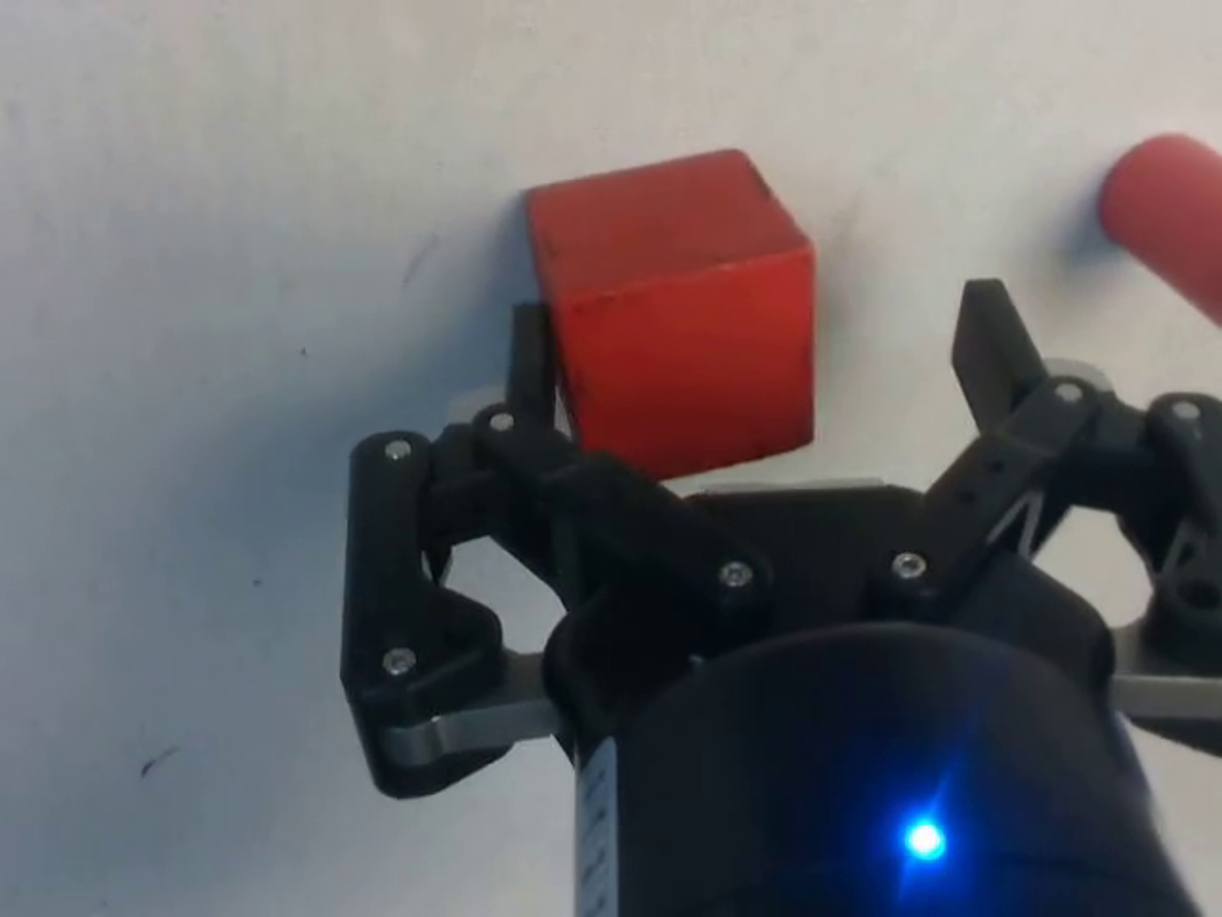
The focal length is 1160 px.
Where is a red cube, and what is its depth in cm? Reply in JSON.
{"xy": [676, 268], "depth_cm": 21.9}
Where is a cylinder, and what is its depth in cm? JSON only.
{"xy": [1159, 201], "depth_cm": 26.5}
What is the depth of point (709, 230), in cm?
22.7
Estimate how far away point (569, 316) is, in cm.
21.7
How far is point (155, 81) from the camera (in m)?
0.23
